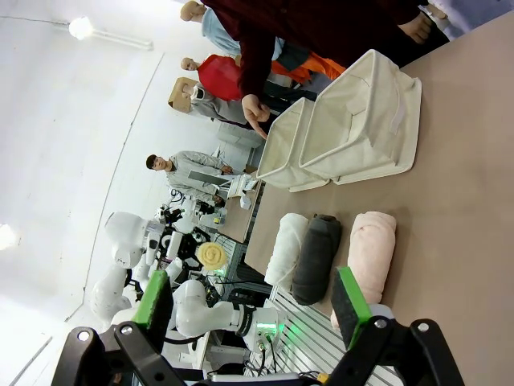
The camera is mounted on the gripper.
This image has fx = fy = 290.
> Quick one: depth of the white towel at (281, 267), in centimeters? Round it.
Approximately 77 cm.
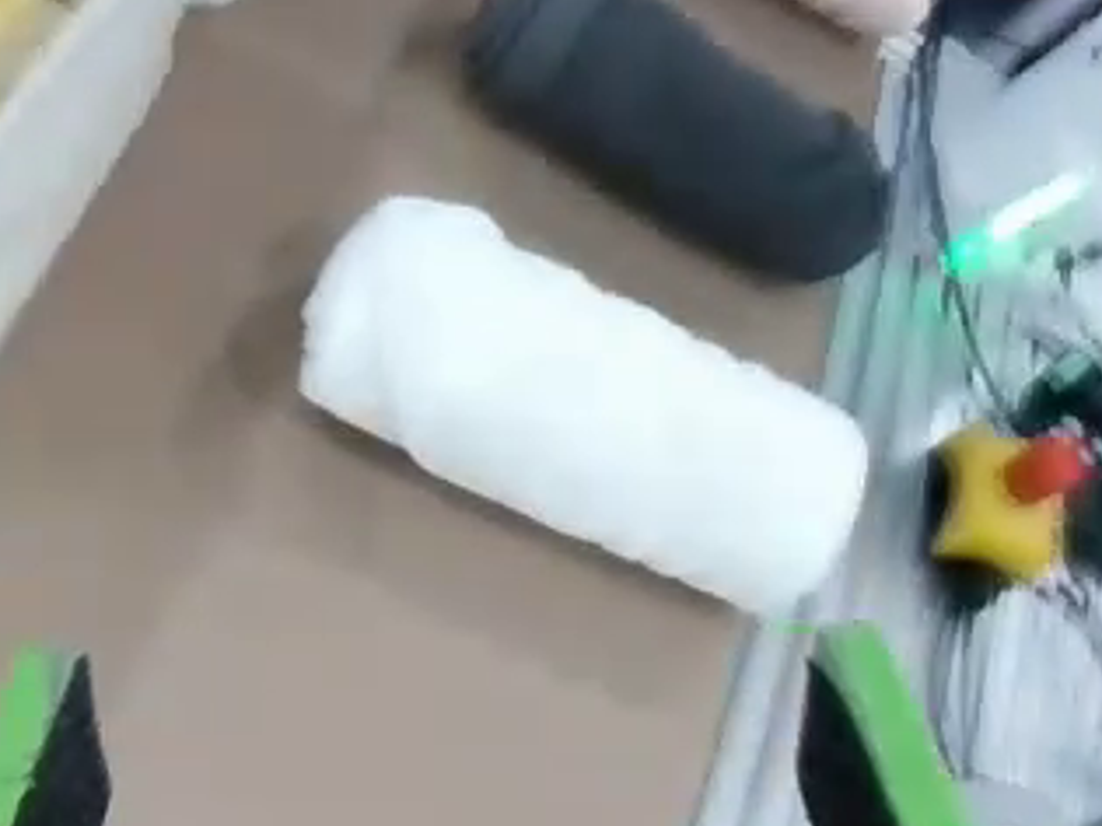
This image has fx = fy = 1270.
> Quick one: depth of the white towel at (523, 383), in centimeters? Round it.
Approximately 42 cm.
